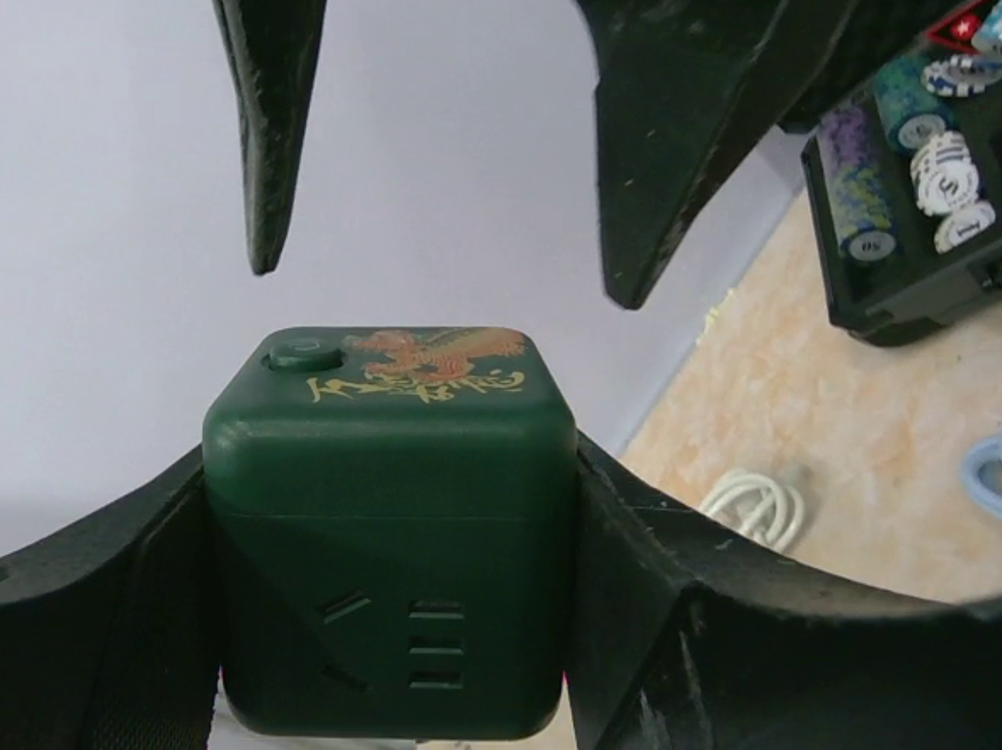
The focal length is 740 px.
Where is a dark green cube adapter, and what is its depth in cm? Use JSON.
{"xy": [388, 439], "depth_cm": 10.2}
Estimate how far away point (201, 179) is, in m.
0.64
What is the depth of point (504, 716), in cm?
11.2
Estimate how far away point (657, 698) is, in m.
0.09
